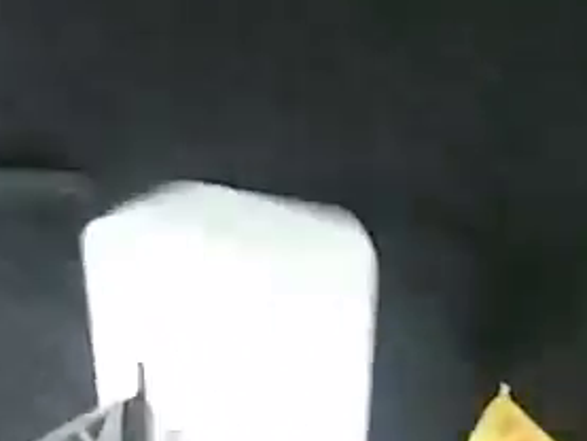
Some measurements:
i need the depth for the surface at <198, 98>
Around 12.2 cm

Kindly provide the distance between the surface at <198, 98> and the surface at <335, 143>.
Around 1.9 cm

Between the surface at <395, 433> and the surface at <45, 151>, what's the distance?
Around 6.6 cm

